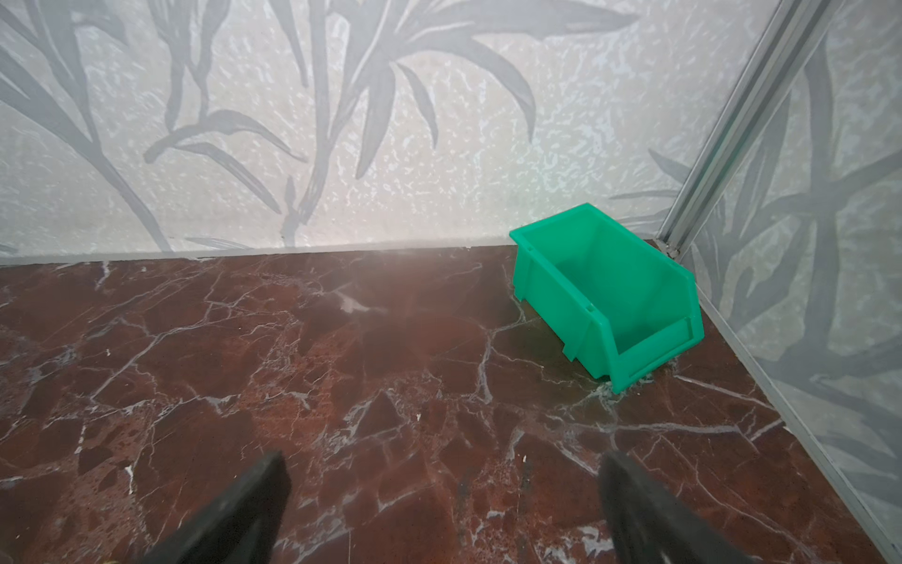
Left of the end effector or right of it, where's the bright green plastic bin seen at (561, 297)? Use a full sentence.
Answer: The lateral correction needed for the bright green plastic bin seen at (561, 297) is to the right.
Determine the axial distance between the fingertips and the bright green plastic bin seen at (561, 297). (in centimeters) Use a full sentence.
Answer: The approach-axis offset between the TCP and the bright green plastic bin seen at (561, 297) is 22.3 centimetres.
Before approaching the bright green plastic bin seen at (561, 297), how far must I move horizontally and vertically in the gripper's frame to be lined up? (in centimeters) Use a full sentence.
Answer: In gripper coordinates, pointing the fingers straight at the bright green plastic bin seen at (561, 297) calls for a shift of 12.9 centimetres right and 7.2 centimetres down.
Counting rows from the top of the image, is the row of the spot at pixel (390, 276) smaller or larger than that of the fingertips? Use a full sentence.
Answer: The row number is smaller for the spot at pixel (390, 276).
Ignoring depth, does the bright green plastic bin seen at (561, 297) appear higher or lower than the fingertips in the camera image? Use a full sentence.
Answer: In the camera image, the bright green plastic bin seen at (561, 297) appears higher than the fingertips.
